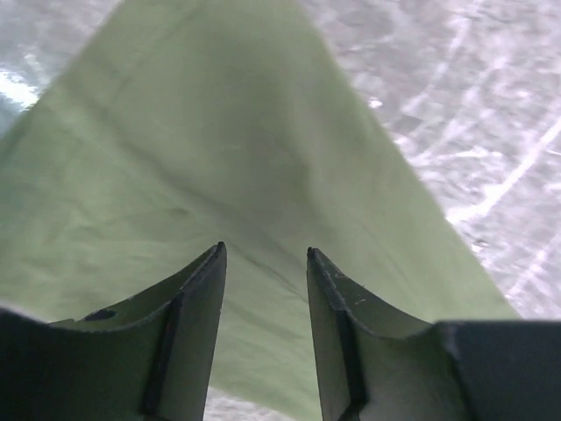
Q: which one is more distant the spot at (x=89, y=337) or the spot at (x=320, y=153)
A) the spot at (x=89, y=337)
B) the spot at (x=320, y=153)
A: B
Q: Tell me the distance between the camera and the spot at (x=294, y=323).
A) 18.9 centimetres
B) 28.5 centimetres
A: B
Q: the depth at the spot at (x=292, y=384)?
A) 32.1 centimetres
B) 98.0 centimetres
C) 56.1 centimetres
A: A
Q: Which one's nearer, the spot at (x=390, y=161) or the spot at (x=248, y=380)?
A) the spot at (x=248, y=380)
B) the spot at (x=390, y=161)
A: B
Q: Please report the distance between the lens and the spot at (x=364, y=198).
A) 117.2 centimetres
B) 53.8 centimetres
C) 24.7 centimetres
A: C
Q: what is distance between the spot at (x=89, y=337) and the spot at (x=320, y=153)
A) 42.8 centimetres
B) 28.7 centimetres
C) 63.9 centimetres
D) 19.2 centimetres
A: D
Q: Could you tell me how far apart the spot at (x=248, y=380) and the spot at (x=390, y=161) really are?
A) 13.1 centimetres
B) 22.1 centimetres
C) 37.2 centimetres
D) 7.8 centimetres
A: B
